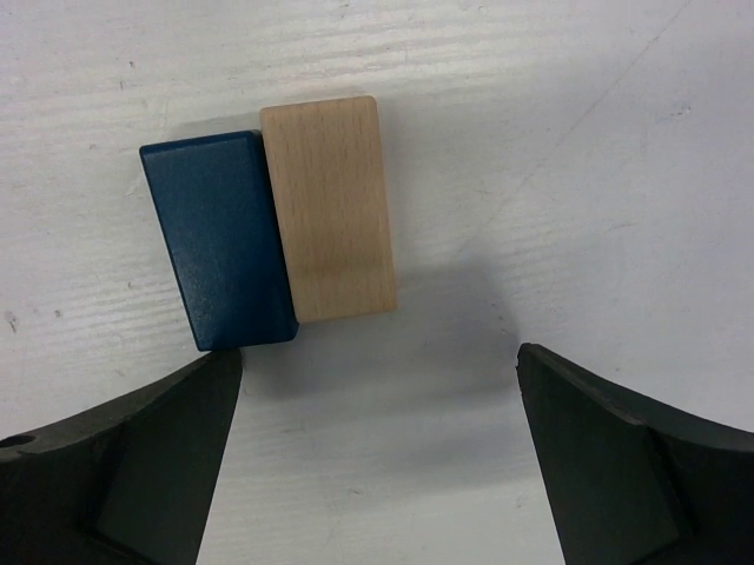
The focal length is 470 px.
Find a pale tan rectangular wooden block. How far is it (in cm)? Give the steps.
Pixel: (323, 146)
Endpoints: (317, 101), (345, 316)
Apparent size = √((345 − 317)² + (316 − 101)²) = 217 px
Physical size ≈ 5.7 cm
Distance = focal length × physical size ÷ apparent size = 470 × 5.7 ÷ 217 = 12.3 cm
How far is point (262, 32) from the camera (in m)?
0.118
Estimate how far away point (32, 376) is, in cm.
14.8
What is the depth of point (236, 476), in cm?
16.6
